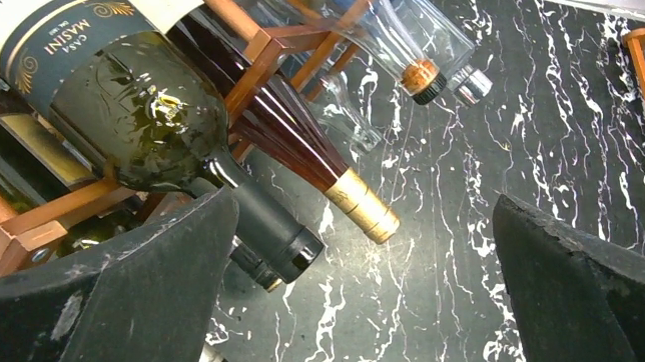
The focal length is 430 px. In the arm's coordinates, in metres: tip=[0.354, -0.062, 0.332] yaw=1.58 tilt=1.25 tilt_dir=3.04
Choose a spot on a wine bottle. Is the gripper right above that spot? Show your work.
Wine bottle: at (43, 17)
Spot straight below the gripper: (308, 235)
Gap right in the image: about -0.134 m
Gap up in the image: about 0.089 m
Image right, in the arm's axes = (cos(yaw), sin(yaw)) = (cos(1.58), sin(1.58)) = (-0.009, 1.000)
Image up, in the arm's axes = (-sin(yaw), cos(yaw)) = (-1.000, -0.009)
Move = gap right * image right + gap up * image up = -0.134 * (-0.009, 1.000) + 0.089 * (-1.000, -0.009) = (-0.088, -0.135) m
Target = tip + move = (0.354, -0.062) + (-0.088, -0.135) = (0.266, -0.197) m
Length of the move = sqrt((-0.088)^2 + (-0.135)^2) = 0.161 m
Lined up (within 0.02 m)? 0.161 >= 0.02, so no
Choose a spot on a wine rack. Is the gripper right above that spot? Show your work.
Wine rack: at (26, 234)
Spot straight below the gripper: (308, 235)
Gap right in the image: about -0.125 m
Gap up in the image: about -0.007 m
Image right, in the arm's axes = (cos(yaw), sin(yaw)) = (cos(1.58), sin(1.58)) = (-0.009, 1.000)
Image up, in the arm's axes = (-sin(yaw), cos(yaw)) = (-1.000, -0.009)
Move = gap right * image right + gap up * image up = -0.125 * (-0.009, 1.000) + (-0.007) * (-1.000, -0.009) = (0.008, -0.125) m
Target = tip + move = (0.354, -0.062) + (0.008, -0.125) = (0.362, -0.187) m
Length of the move = sqrt(0.008^2 + (-0.125)^2) = 0.125 m
Lined up (within 0.02 m)? 0.125 >= 0.02, so no
